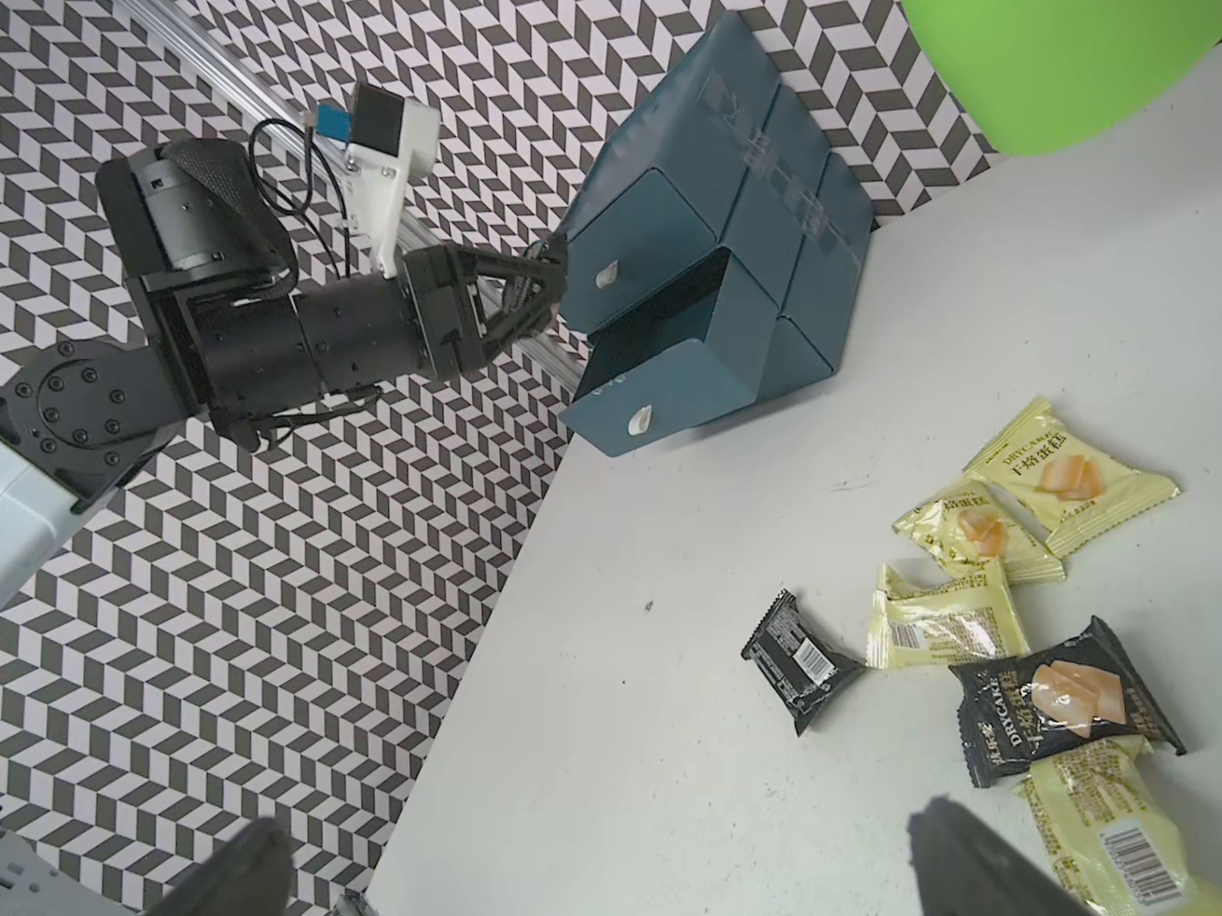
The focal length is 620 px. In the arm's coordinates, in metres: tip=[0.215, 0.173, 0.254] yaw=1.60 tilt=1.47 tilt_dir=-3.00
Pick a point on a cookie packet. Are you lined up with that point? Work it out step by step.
Cookie packet: at (1067, 481)
Going straight down, the gripper lands: below the image
Offset right in the image ≈ 0.106 m
Offset up in the image ≈ 0.202 m
Image right, in the arm's axes = (cos(yaw), sin(yaw)) = (cos(1.60), sin(1.60)) = (-0.029, 1.000)
Image up, in the arm's axes = (-sin(yaw), cos(yaw)) = (-1.000, -0.029)
Move = offset right * image right + offset up * image up = 0.106 * (-0.029, 1.000) + 0.202 * (-1.000, -0.029) = (-0.205, 0.100) m
New position = tip + move = (0.215, 0.173) + (-0.205, 0.100) = (0.010, 0.273) m
Length of the move = sqrt((-0.205)^2 + 0.100^2) = 0.228 m
Lined up (within 0.02 m)? 0.228 >= 0.02, so no
